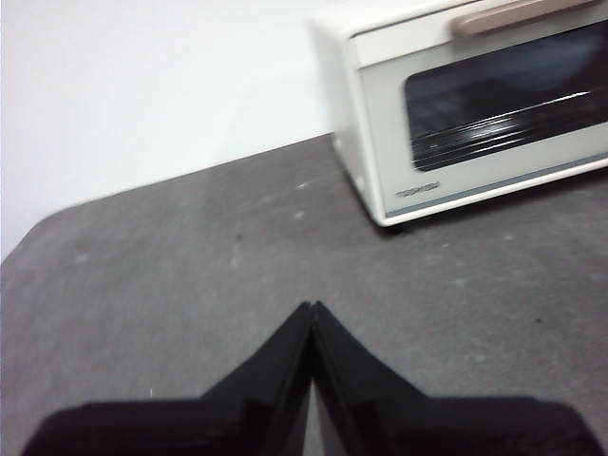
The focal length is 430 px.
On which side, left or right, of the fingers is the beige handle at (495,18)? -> The answer is right.
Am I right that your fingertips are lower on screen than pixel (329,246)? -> Yes.
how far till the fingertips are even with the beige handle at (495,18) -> The beige handle at (495,18): 23.3 cm.
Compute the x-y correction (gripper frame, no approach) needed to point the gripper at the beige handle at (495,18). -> Shift 12.9 cm right and 10.3 cm up.
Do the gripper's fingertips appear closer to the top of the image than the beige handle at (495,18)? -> No.
